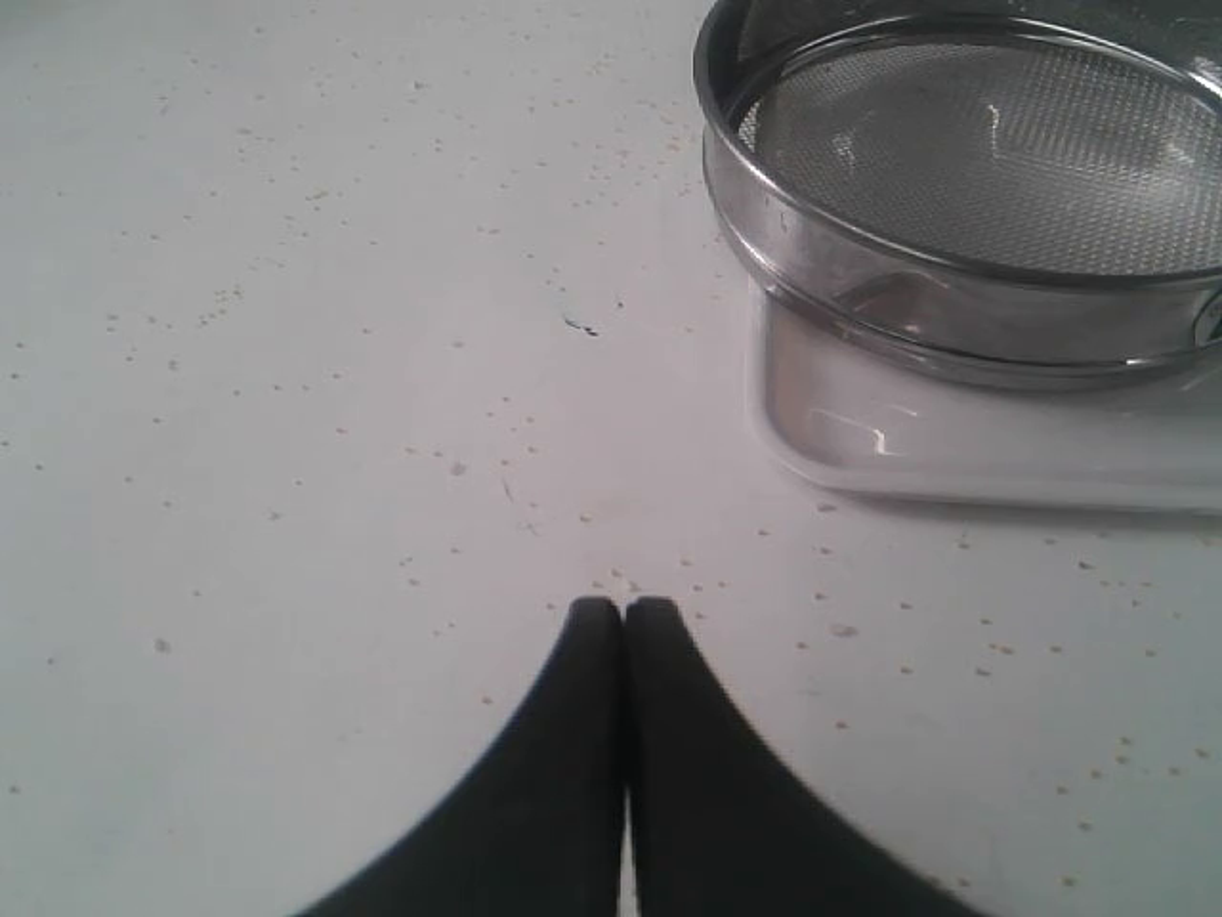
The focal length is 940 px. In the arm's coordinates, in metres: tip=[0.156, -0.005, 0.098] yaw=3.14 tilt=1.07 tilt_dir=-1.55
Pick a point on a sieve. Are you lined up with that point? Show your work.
Sieve: at (974, 191)
Where the gripper would land if lowered straight down: (640, 903)
Error right in the image ~ 0.120 m
Error up in the image ~ 0.217 m
Image right, in the arm's axes = (cos(yaw), sin(yaw)) = (cos(3.14), sin(3.14)) = (-1.000, 0.002)
Image up, in the arm's axes = (-sin(yaw), cos(yaw)) = (-0.002, -1.000)
Move = error right * image right + error up * image up = 0.120 * (-1.000, 0.002) + 0.217 * (-0.002, -1.000) = (-0.120, -0.217) m
Goal = tip + move = (0.156, -0.005) + (-0.120, -0.217) = (0.036, -0.222) m
Distance to move = sqrt((-0.120)**2 + (-0.217)**2) = 0.248 m
Lined up (within 0.02 m)? 0.248 >= 0.02, so no
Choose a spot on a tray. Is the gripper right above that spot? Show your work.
Tray: at (955, 449)
Where the gripper would land if lowered straight down: (640, 903)
Error right in the image ~ 0.094 m
Error up in the image ~ 0.117 m
Image right, in the arm's axes = (cos(yaw), sin(yaw)) = (cos(3.14), sin(3.14)) = (-1.000, 0.002)
Image up, in the arm's axes = (-sin(yaw), cos(yaw)) = (-0.002, -1.000)
Move = error right * image right + error up * image up = 0.094 * (-1.000, 0.002) + 0.117 * (-0.002, -1.000) = (-0.094, -0.117) m
Goal = tip + move = (0.156, -0.005) + (-0.094, -0.117) = (0.062, -0.122) m
Distance to move = sqrt((-0.094)**2 + (-0.117)**2) = 0.150 m
Lined up (within 0.02 m)? 0.150 >= 0.02, so no
